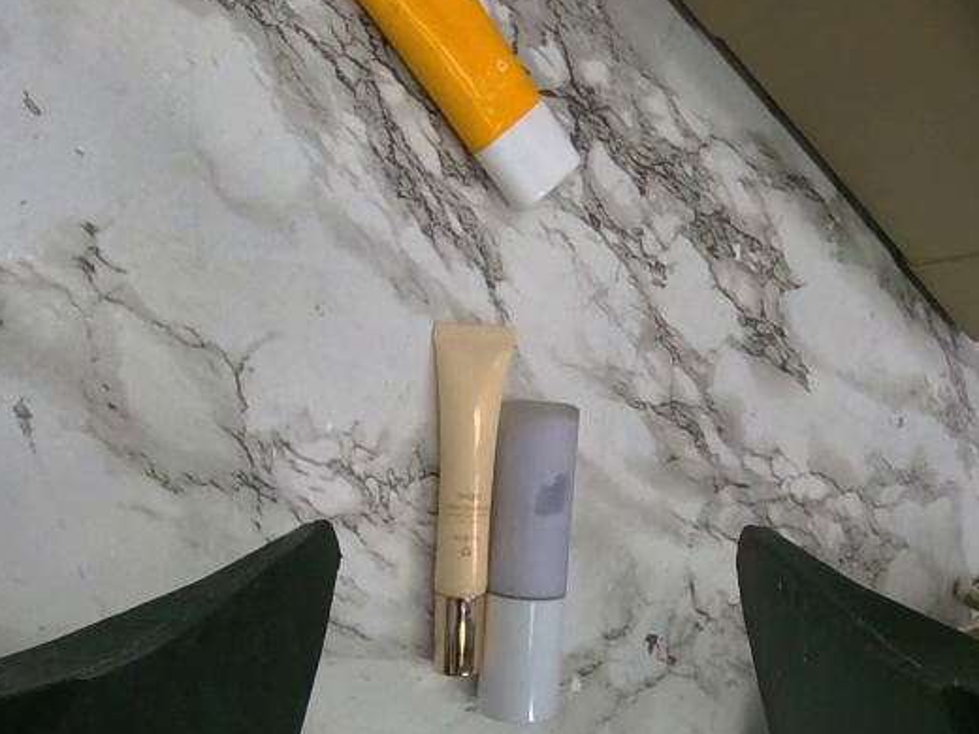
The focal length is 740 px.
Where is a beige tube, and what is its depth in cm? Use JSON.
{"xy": [473, 354], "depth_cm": 26.6}
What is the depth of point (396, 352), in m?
0.26
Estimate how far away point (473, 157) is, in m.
0.28
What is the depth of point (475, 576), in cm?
26.2
